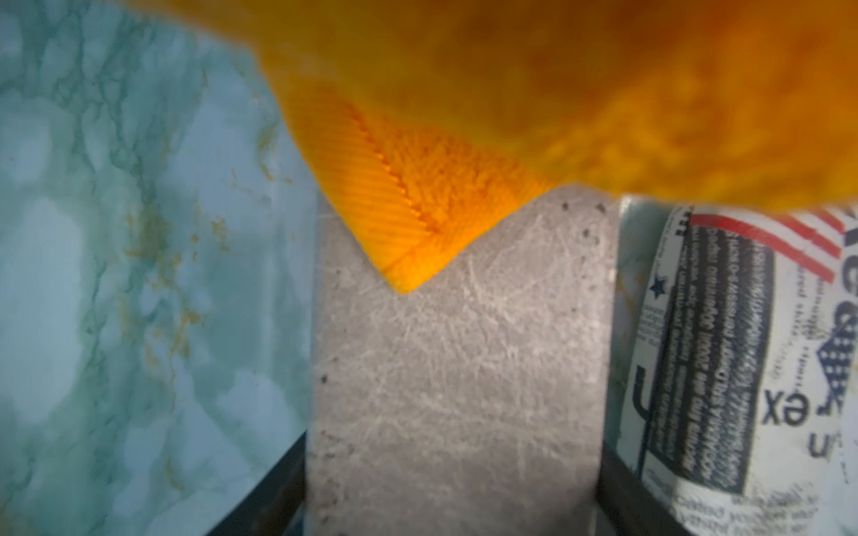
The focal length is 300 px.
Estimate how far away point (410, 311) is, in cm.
6.3
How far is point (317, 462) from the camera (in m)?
0.067
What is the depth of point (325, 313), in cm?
6.4
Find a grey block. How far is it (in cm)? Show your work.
Pixel: (454, 436)
Endpoints: (315, 354), (606, 370)
Size in pixels = sqrt((606 - 315)^2 + (370 - 354)^2) = 291 px
Actual size ≈ 6.3 cm
Distance = focal length * actual size / size in pixels = 300 * 6.3 / 291 = 6.5 cm
